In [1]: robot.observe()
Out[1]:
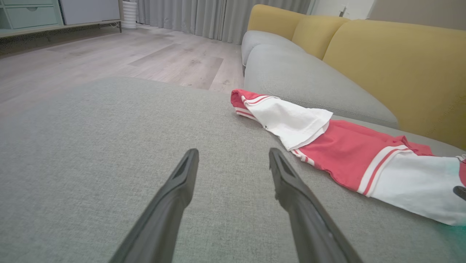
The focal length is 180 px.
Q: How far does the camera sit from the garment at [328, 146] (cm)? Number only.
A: 25.5
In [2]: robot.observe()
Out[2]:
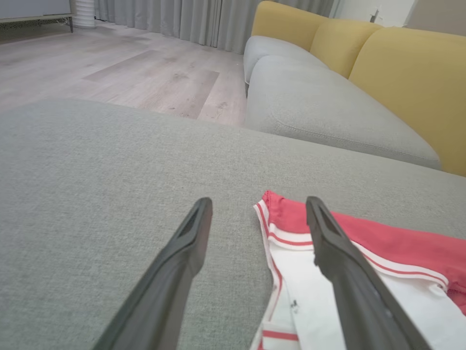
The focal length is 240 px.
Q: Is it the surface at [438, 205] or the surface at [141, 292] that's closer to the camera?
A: surface at [141, 292]
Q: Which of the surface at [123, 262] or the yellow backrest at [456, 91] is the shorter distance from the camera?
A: surface at [123, 262]
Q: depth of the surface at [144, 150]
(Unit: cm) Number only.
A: 30.1
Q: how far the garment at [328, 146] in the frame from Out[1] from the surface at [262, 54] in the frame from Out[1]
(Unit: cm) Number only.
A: 97.4
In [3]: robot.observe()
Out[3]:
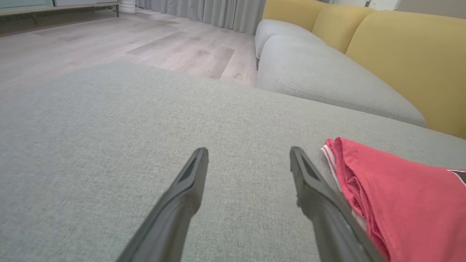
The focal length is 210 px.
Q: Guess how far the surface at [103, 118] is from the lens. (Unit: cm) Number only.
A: 26.6
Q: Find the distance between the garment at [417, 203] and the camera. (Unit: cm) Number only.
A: 17.8
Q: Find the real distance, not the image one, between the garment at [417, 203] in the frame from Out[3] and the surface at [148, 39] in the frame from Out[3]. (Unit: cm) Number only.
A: 225.5
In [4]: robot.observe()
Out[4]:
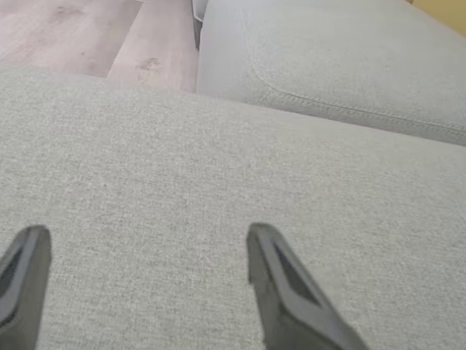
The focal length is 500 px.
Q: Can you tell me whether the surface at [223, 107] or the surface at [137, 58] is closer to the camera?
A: surface at [223, 107]
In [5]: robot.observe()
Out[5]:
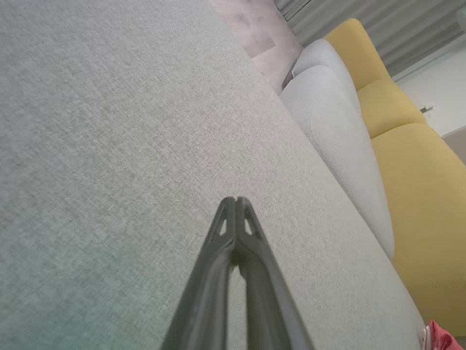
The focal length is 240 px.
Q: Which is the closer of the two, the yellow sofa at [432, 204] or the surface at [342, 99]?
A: yellow sofa at [432, 204]
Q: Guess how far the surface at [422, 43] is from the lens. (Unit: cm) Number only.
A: 280.5
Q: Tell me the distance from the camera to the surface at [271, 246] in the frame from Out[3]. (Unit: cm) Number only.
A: 16.5
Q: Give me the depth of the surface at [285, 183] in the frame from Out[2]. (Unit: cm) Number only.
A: 28.2
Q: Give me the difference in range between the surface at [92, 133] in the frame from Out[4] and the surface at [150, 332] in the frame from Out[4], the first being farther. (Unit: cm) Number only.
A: 12.7
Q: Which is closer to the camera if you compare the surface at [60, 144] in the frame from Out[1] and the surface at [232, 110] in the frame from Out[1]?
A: surface at [60, 144] in the frame from Out[1]
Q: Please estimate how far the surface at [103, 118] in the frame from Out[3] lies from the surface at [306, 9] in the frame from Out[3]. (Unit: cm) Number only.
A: 281.7
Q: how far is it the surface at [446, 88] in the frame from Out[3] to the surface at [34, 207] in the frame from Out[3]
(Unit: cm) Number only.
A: 103.8
